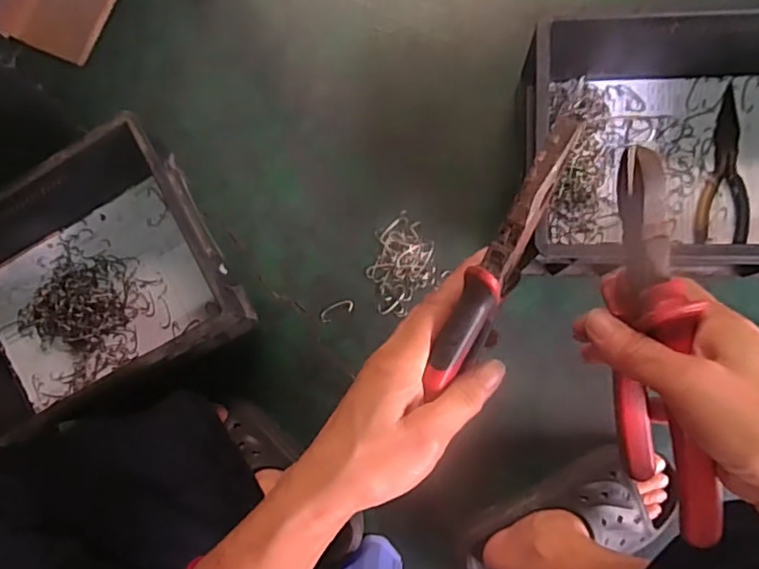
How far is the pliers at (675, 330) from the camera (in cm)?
27.7
